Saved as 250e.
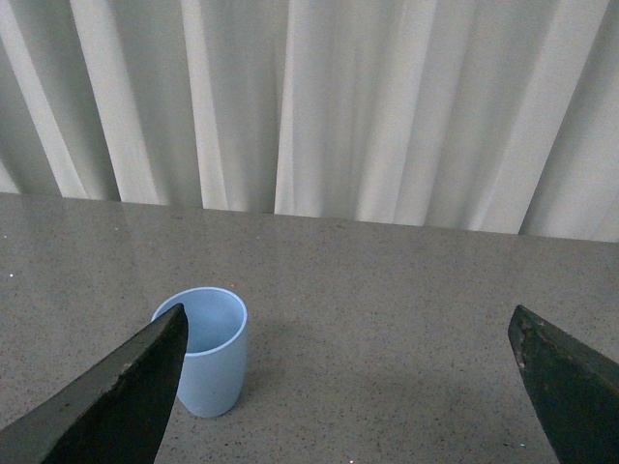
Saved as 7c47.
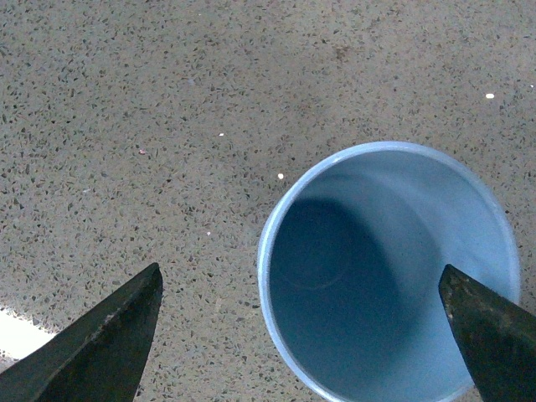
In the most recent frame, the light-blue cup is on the right.
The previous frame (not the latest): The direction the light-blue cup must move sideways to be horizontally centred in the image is right.
